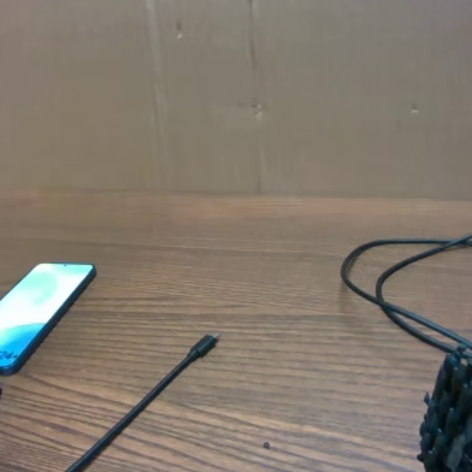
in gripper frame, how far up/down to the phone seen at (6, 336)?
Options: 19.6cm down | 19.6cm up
19.6cm down
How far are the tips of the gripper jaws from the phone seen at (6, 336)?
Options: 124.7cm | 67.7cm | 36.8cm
36.8cm
